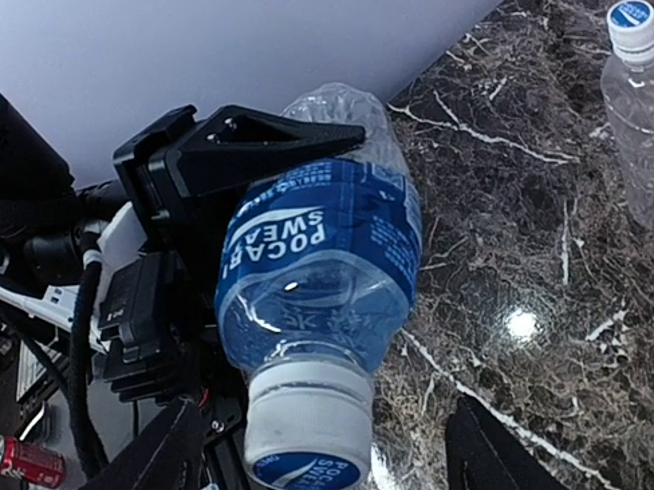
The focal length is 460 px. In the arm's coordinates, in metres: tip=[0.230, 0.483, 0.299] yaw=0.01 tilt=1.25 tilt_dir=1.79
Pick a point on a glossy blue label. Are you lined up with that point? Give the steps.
Glossy blue label: pixel (291, 471)
Going straight down, the gripper lands at: (326, 421)
Error right in the picture ≈ -0.009 m
Error up in the picture ≈ -0.011 m
Picture right, in the arm's axes = (cos(yaw), sin(yaw)) = (cos(0.01), sin(0.01)) = (1.000, 0.010)
Picture up, in the arm's axes = (-sin(yaw), cos(yaw)) = (-0.010, 1.000)
Move = error right * picture right + error up * picture up = -0.009 * (1.000, 0.010) + (-0.011) * (-0.010, 1.000) = (-0.009, -0.011) m
Target = tip + move = (0.230, 0.483) + (-0.009, -0.011) = (0.221, 0.472) m
Length of the move = sqrt((-0.009)^2 + (-0.011)^2) = 0.014 m
Lined up (within 0.02 m)? 0.014 < 0.02, so yes
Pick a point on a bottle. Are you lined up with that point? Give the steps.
Bottle: pixel (315, 293)
Going straight down, the gripper lands at: (326, 421)
Error right in the picture ≈ -0.005 m
Error up in the picture ≈ 0.036 m
Picture right, in the arm's axes = (cos(yaw), sin(yaw)) = (cos(0.01), sin(0.01)) = (1.000, 0.010)
Picture up, in the arm's axes = (-sin(yaw), cos(yaw)) = (-0.010, 1.000)
Move = error right * picture right + error up * picture up = -0.005 * (1.000, 0.010) + 0.036 * (-0.010, 1.000) = (-0.005, 0.036) m
Target = tip + move = (0.230, 0.483) + (-0.005, 0.036) = (0.225, 0.519) m
Length of the move = sqrt((-0.005)^2 + 0.036^2) = 0.036 m
Lined up (within 0.02 m)? 0.036 >= 0.02, so no
